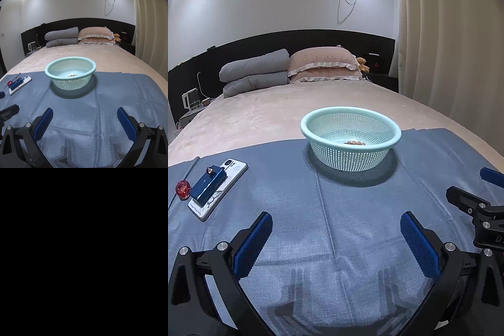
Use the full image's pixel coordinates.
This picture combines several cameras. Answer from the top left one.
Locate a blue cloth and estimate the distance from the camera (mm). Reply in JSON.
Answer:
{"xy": [110, 97], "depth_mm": 264}

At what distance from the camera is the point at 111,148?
0.129 metres

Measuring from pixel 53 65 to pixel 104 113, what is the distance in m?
0.291

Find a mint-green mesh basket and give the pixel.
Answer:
(48,72)

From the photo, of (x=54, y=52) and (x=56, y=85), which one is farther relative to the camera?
(x=54, y=52)

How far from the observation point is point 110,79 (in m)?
0.348

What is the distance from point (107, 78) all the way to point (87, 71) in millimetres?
96

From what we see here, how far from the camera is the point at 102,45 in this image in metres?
1.127

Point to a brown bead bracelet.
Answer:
[73,75]

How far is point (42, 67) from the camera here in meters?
0.484

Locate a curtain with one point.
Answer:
(161, 38)

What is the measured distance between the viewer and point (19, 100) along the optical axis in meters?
0.248

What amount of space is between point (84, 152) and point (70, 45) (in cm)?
140.6

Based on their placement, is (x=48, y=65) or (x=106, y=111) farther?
(x=48, y=65)

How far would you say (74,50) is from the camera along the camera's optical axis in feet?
2.741

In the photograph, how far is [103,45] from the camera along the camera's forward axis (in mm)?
1147

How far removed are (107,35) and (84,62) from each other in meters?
1.143

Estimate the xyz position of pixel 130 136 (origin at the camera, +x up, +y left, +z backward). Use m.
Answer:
(-0.055, -0.049, -0.060)

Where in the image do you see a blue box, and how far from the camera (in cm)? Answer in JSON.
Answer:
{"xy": [16, 83], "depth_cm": 30.8}

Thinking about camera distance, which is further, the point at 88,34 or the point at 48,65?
the point at 88,34

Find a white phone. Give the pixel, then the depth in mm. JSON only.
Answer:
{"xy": [28, 78], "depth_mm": 373}

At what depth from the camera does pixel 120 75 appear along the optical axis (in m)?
0.365

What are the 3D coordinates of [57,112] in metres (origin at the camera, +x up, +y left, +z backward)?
(-0.086, 0.081, -0.219)
